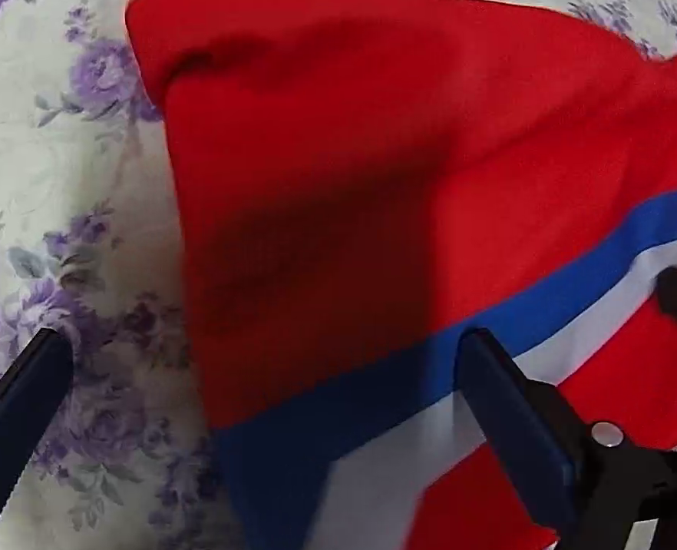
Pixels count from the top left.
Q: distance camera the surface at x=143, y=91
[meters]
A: Roughly 0.115 meters
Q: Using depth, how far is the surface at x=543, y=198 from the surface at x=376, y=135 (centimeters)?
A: Roughly 5.5 centimeters
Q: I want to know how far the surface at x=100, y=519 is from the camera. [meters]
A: Roughly 0.105 meters
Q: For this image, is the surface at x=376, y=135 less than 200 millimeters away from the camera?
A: Yep
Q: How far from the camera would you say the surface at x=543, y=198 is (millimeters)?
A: Roughly 122 millimeters
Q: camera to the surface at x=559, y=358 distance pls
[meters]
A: Roughly 0.134 meters
